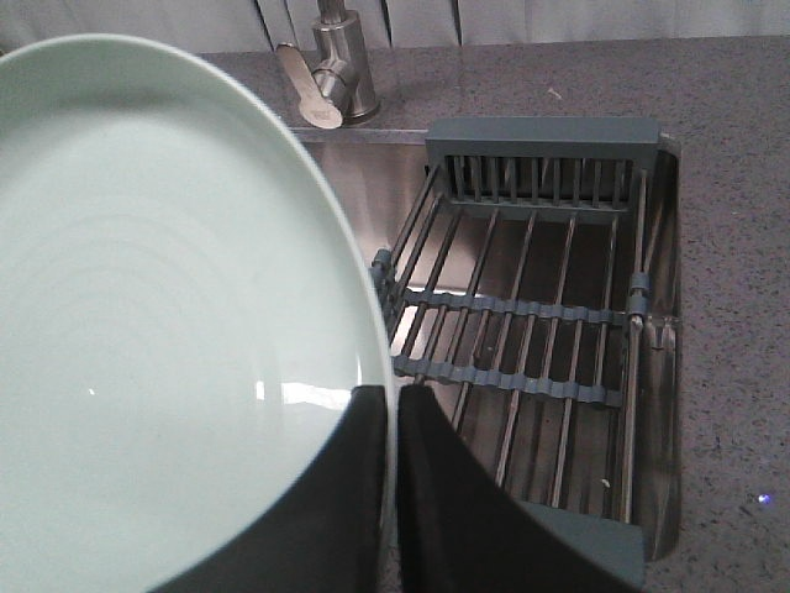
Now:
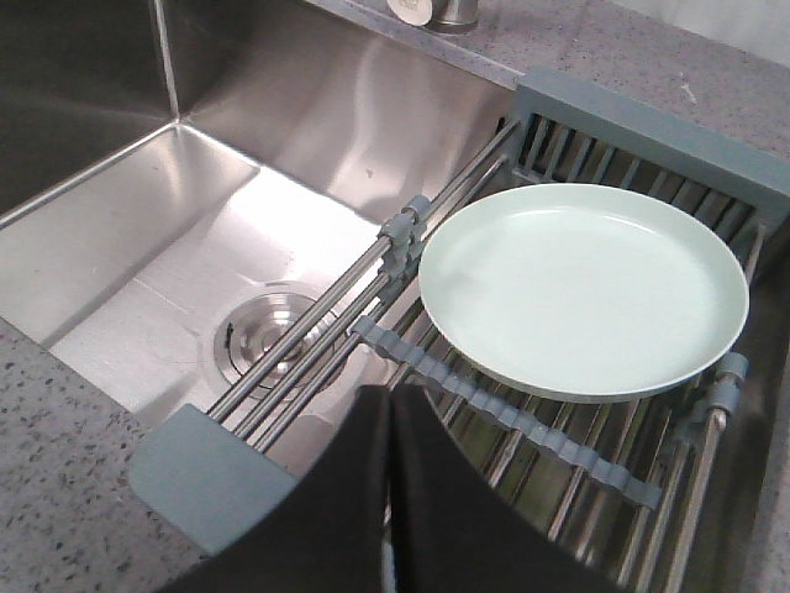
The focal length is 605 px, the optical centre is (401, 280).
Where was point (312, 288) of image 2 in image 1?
[338, 353]
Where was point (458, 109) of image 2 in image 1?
[392, 173]
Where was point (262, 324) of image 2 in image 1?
hidden
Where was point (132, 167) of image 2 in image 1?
hidden
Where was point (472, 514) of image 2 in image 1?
on the gripper
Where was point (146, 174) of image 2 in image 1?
hidden
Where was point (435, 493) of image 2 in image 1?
on the gripper
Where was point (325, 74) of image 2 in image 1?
hidden
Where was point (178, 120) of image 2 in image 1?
hidden
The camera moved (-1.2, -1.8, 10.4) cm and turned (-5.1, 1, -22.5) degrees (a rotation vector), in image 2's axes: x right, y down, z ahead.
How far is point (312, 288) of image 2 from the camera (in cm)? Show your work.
Same point in image 1: (338, 353)
Lens distortion: small
Corrected for the turn = (338, 353) rotated by (5.1, -1, 22.5) degrees = (315, 269)
Parallax in y = 269 - 288 = -19 px
Pixels from centre = 269 - 280 = -11 px
Depth = (focal length · move down - pixels from centre · move ahead) / parallax = (605 · (-1.8) - (-11) · 10.4) / (-19) = (-1089 - (-114.4)) / (-19) = -974.6 / (-19) = 51.3 cm
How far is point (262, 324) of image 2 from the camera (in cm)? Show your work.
Same point in image 1: hidden, so can't triangulate
Depth by eye ≈ 49.1 cm
